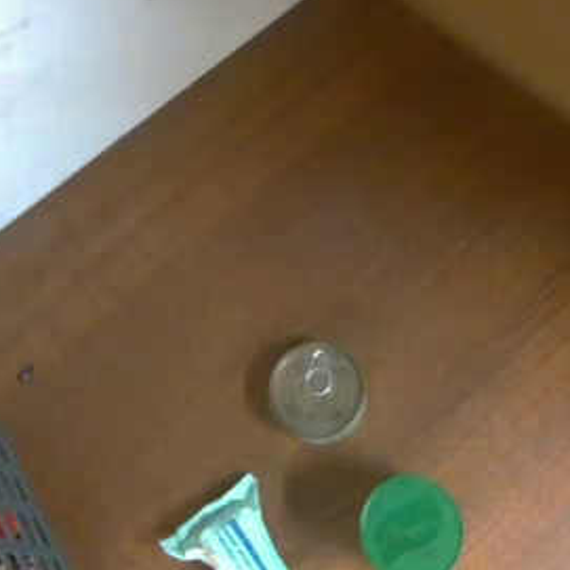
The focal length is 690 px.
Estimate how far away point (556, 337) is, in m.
0.556
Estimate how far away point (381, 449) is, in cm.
53.5
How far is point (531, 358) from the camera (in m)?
0.551
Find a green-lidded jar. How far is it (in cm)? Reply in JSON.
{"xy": [411, 512], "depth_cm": 43.7}
